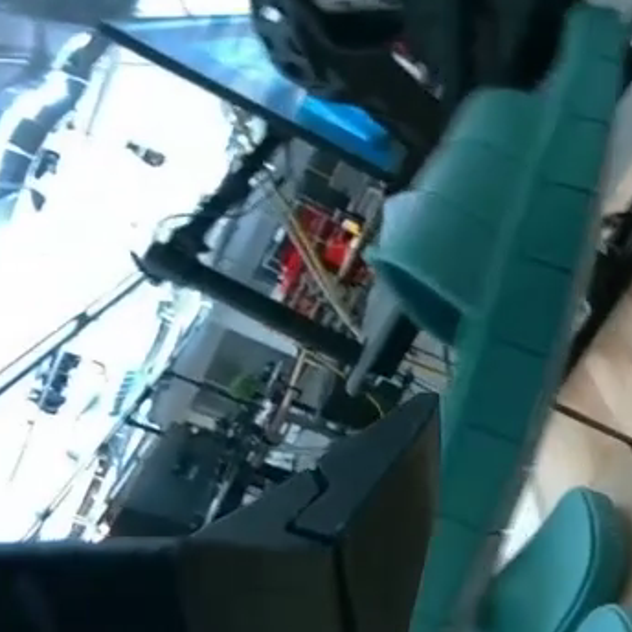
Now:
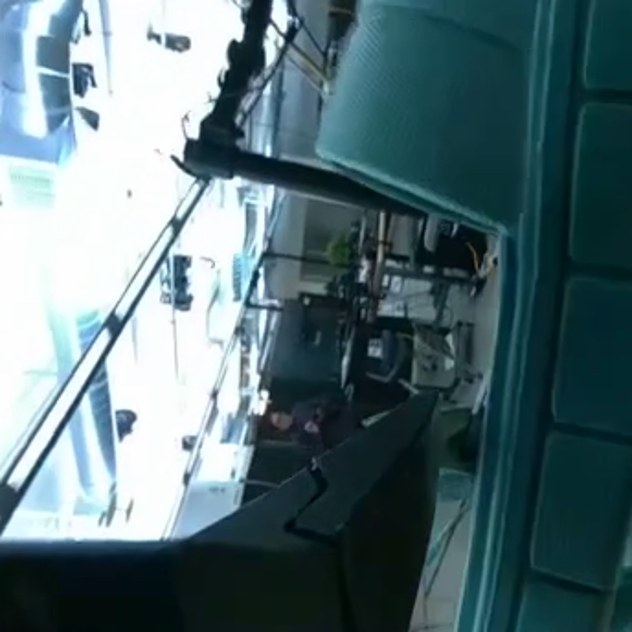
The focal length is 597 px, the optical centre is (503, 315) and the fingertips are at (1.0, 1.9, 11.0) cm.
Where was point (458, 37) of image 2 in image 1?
[457, 214]
